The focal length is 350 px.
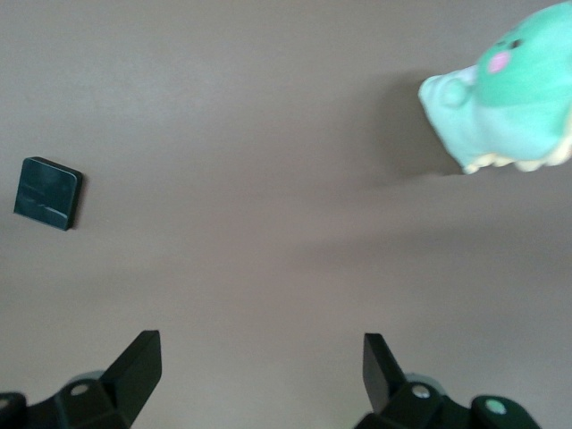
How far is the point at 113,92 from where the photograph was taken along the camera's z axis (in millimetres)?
445

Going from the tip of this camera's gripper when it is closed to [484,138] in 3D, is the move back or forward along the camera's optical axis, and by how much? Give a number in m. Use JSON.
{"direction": "forward", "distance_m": 0.182}

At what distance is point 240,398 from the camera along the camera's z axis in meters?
0.557

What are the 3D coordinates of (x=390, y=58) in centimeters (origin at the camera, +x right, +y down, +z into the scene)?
(12.9, -19.9, 43.5)

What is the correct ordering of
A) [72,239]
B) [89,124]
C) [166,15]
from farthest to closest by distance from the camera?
[72,239], [89,124], [166,15]

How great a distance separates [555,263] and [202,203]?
1.699 feet

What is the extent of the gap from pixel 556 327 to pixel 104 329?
27.34 inches

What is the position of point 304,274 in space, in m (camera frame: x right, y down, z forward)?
(0.023, 0.086, 0.505)

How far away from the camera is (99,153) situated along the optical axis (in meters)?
0.464

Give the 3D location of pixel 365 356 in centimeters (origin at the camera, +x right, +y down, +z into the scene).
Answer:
(3.2, 5.8, 14.3)

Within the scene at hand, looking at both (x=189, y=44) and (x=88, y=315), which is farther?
(x=88, y=315)

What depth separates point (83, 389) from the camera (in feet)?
0.350

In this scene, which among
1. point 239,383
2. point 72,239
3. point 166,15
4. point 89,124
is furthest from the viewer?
point 239,383

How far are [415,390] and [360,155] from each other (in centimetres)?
38.8

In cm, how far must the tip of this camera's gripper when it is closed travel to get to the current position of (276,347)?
39.7

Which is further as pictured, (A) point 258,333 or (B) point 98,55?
(A) point 258,333

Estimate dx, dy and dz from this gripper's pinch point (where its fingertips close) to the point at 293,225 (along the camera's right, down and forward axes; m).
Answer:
(0.018, -0.046, 0.324)

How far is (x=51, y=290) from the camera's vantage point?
1.677 feet

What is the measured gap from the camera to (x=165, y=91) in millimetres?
445

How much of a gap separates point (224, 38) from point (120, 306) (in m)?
0.407

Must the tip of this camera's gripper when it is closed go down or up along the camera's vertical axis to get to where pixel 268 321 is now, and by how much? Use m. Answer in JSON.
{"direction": "down", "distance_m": 0.100}

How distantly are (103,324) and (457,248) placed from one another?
541 millimetres

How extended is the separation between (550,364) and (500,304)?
0.464 feet

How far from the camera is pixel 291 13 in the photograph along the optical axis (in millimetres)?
423

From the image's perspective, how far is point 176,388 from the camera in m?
0.553

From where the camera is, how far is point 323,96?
44.6cm

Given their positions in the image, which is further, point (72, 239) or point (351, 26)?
point (72, 239)
